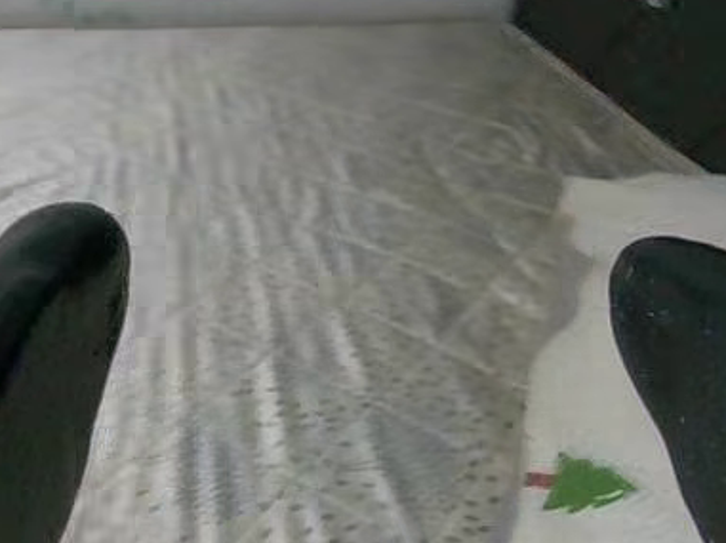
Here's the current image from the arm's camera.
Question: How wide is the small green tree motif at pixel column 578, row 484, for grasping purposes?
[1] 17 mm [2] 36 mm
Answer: [2] 36 mm

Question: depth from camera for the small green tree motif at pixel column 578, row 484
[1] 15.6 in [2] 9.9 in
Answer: [1] 15.6 in

